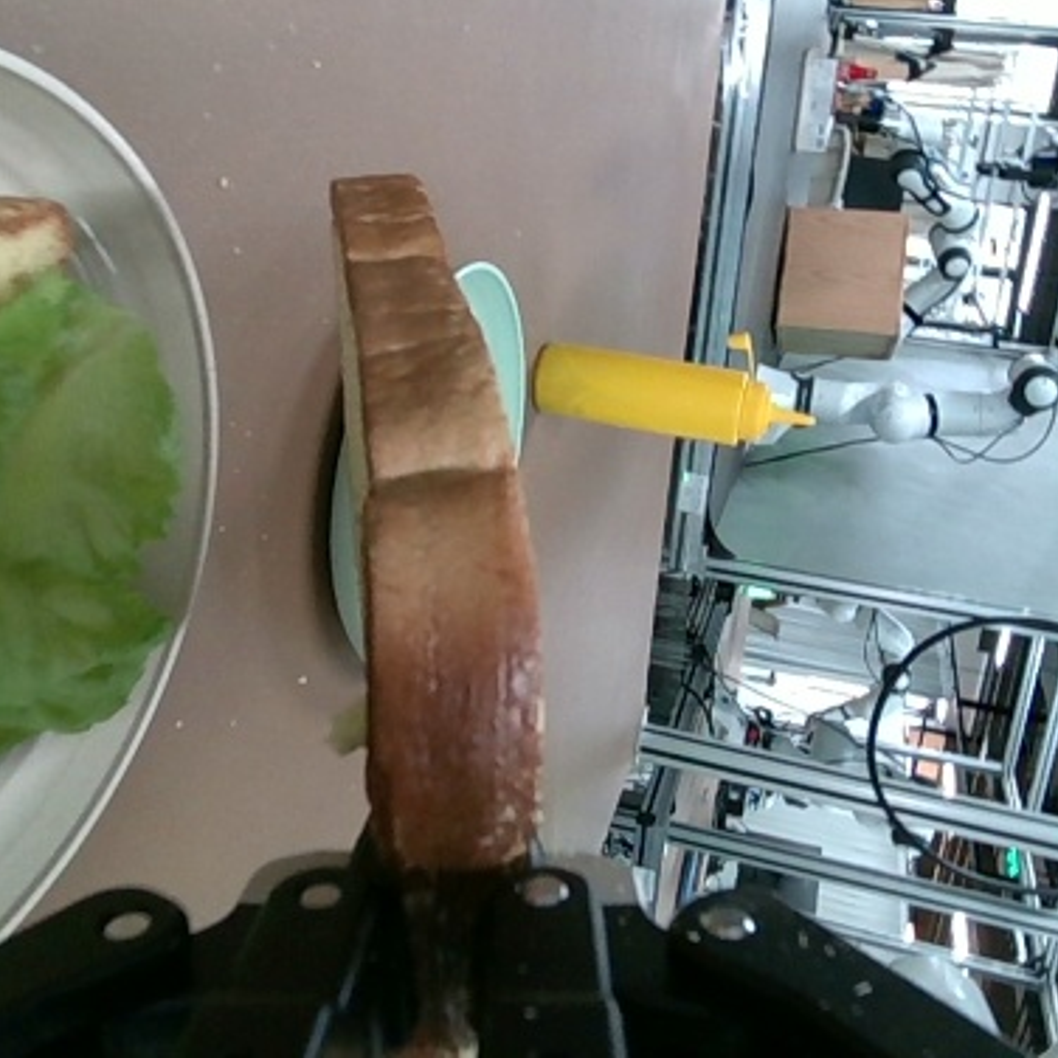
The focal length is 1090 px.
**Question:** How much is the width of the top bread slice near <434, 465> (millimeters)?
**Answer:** 19mm

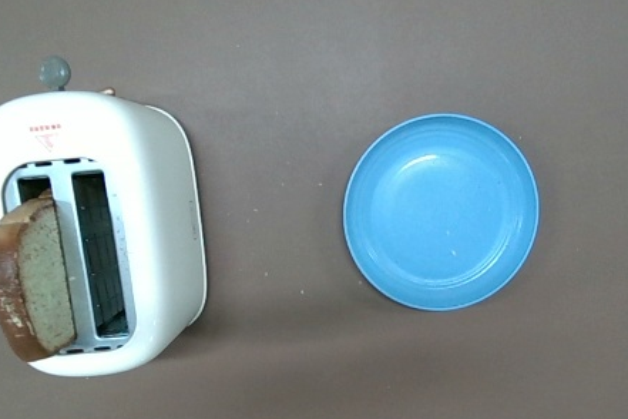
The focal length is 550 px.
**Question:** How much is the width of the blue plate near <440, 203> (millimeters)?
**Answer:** 198mm

